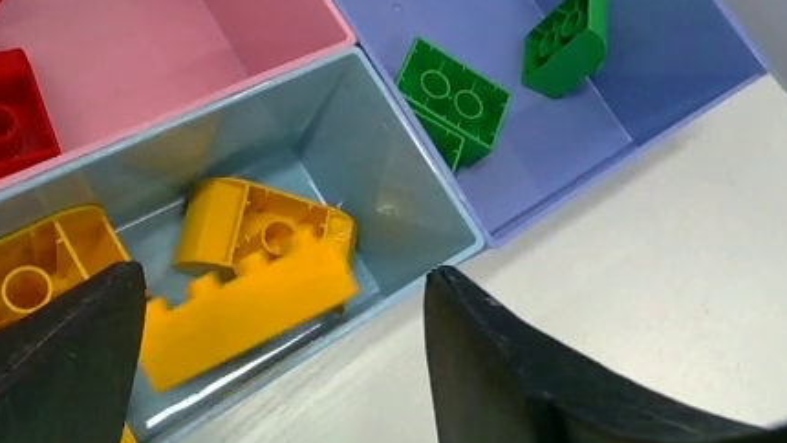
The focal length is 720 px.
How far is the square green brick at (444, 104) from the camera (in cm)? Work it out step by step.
Real size ≈ 4.6 cm
Edge pixels: (399, 76), (497, 137)
Size in the image = √((497 − 399)² + (137 − 76)²) = 115 px
Distance = focal length × real size / size in the image = 720 × 4.6 / 115 = 28.8 cm
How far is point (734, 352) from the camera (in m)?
0.322
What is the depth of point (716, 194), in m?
0.355
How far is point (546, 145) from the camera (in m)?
0.325
